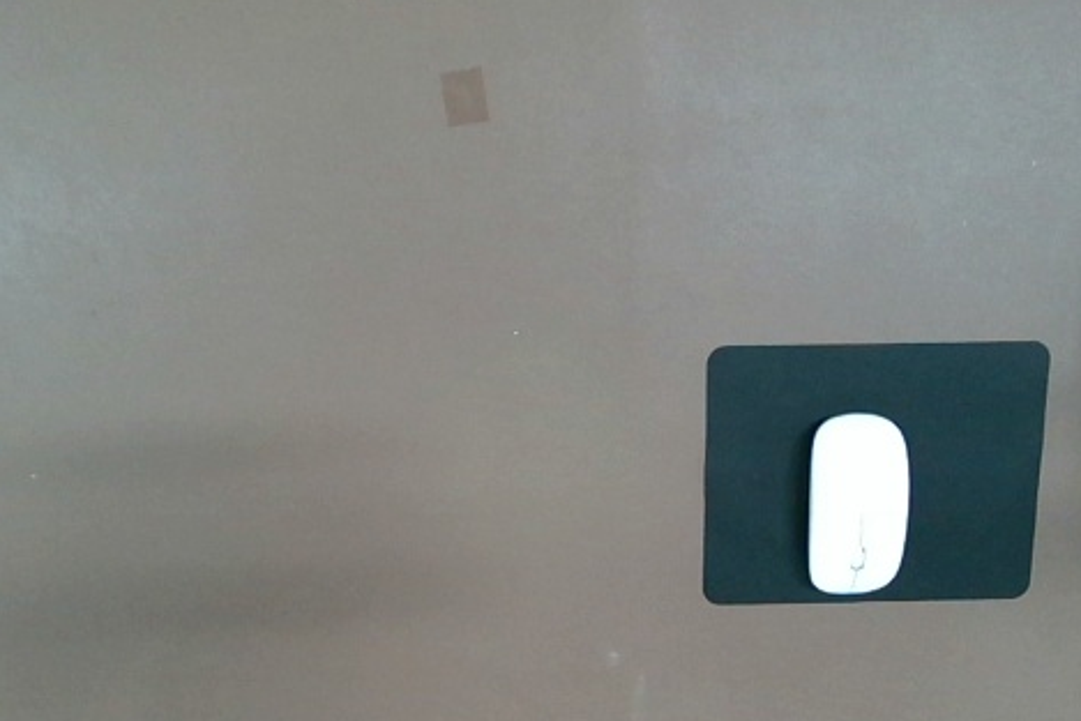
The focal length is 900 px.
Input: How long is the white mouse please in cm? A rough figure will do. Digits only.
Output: 11
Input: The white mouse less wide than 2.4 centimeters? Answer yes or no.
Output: no
